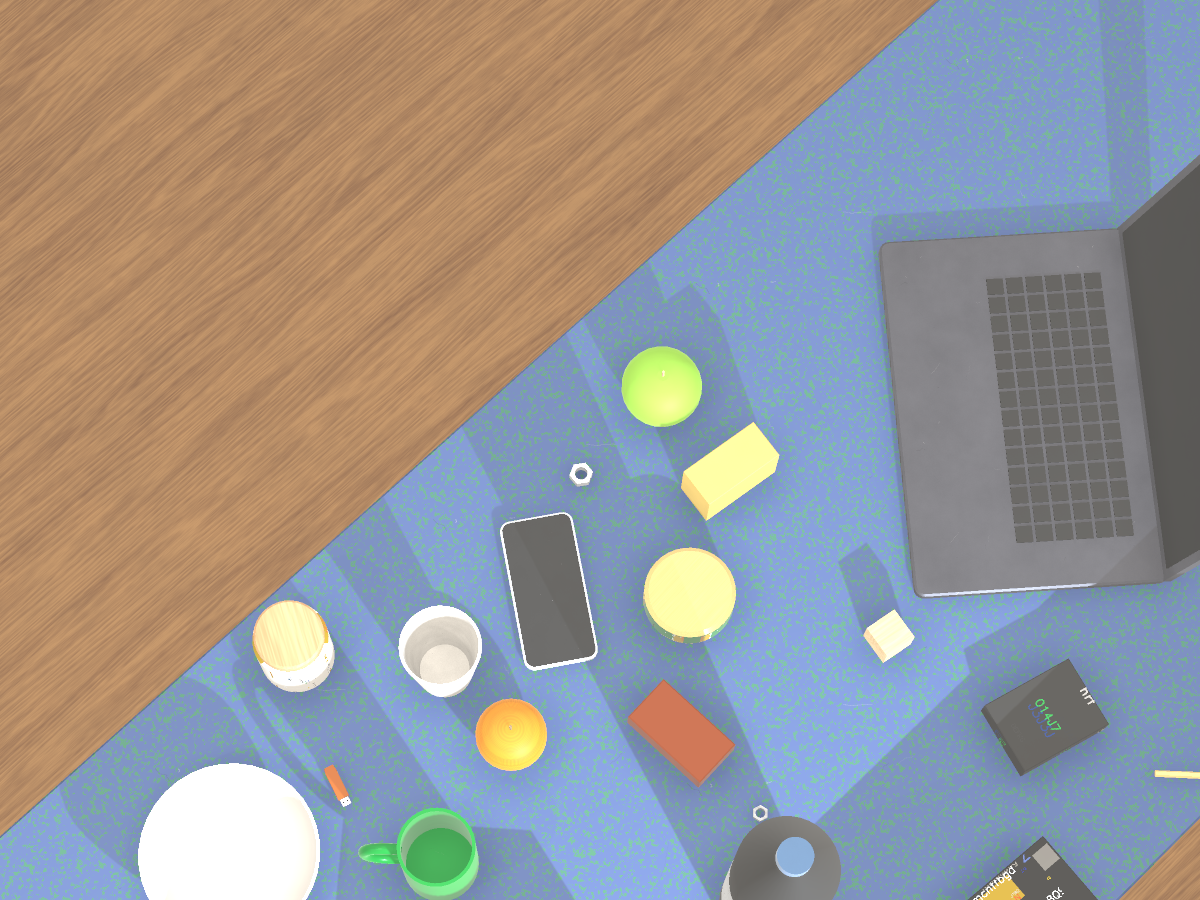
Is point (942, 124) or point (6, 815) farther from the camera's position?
point (6, 815)

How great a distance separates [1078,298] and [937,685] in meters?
0.404

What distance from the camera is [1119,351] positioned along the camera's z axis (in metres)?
2.645

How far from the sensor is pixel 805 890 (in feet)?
7.348

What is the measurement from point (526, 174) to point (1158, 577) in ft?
3.963

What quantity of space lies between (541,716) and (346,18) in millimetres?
1354

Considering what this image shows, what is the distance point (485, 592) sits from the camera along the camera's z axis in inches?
101.64

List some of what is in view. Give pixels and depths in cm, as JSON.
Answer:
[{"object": "can", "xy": [689, 595], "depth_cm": 254.8}]

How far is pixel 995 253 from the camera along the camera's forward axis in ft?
8.766

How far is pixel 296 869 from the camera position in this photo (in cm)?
249.3

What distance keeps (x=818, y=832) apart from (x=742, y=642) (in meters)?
0.327

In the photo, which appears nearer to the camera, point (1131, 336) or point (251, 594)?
point (1131, 336)

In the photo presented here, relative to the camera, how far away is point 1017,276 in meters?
2.665

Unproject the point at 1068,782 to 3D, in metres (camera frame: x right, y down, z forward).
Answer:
(0.430, 0.306, 2.539)

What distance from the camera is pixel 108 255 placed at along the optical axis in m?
3.471

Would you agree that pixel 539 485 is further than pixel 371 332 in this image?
No

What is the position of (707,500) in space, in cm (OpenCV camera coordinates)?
(9.9, 4.7, 254.9)

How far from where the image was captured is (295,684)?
251.3 centimetres
